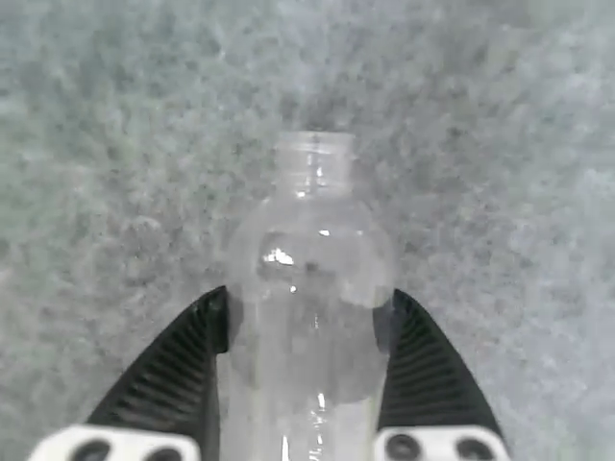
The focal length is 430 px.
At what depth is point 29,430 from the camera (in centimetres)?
13.2

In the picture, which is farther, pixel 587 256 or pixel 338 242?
pixel 587 256

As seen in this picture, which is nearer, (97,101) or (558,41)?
(97,101)

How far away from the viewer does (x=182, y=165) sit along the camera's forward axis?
0.415 feet

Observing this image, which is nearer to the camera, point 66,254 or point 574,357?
point 66,254

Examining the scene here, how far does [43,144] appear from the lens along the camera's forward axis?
0.117 meters

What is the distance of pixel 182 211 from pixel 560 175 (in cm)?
13.3

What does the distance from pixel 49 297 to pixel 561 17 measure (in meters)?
0.186

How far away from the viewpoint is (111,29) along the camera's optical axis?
115mm

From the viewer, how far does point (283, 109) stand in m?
0.130

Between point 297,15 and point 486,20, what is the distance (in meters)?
0.062

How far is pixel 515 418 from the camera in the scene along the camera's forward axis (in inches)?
7.11

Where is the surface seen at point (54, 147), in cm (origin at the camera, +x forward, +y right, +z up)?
(11.7, -7.1, 2.3)

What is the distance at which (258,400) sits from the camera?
138mm

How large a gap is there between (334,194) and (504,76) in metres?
0.072

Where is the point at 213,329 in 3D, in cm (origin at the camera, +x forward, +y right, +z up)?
(10.8, -2.6, -2.5)

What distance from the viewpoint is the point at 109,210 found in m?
0.124

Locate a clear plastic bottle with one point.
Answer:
[312,260]
